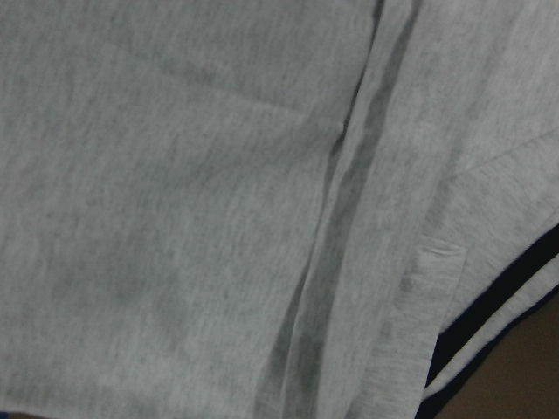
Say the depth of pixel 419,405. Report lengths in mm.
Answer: approximately 193 mm
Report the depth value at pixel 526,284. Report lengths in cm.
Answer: approximately 18.1 cm
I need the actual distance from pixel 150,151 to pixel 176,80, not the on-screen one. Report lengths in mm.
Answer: approximately 27 mm
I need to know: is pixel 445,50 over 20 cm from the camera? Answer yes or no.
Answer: no
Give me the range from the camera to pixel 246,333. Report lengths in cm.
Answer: approximately 16.8 cm
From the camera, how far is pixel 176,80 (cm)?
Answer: approximately 14.2 cm
